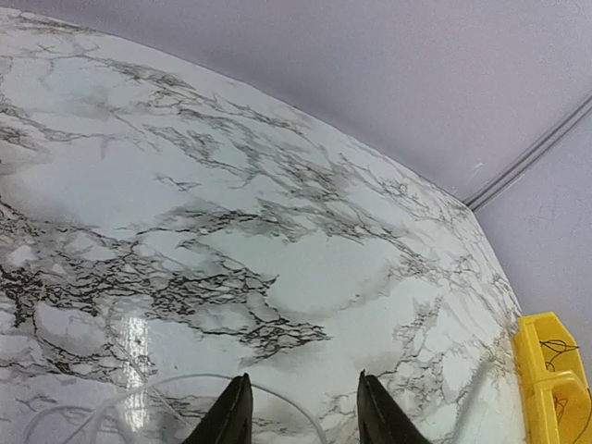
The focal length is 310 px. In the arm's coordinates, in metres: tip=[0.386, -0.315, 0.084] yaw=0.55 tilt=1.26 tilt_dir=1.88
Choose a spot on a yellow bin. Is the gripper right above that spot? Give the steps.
Yellow bin: pixel (553, 384)
Spot straight below the gripper: (220, 414)
Gap right in the picture ≈ 0.441 m
Gap up in the picture ≈ 0.019 m
Picture right, in the arm's axes = (cos(yaw), sin(yaw)) = (cos(0.55), sin(0.55)) = (0.853, 0.523)
Picture up, in the arm's axes = (-sin(yaw), cos(yaw)) = (-0.523, 0.853)
Move = gap right × picture right + gap up × picture up = 0.441 × (0.853, 0.523) + 0.019 × (-0.523, 0.853) = (0.366, 0.247) m
Target = tip + move = (0.386, -0.315) + (0.366, 0.247) = (0.752, -0.068) m
Length of the move = √(0.366² + 0.247²) = 0.442 m
Lined up (within 0.02 m)? 0.442 ≥ 0.02, so no
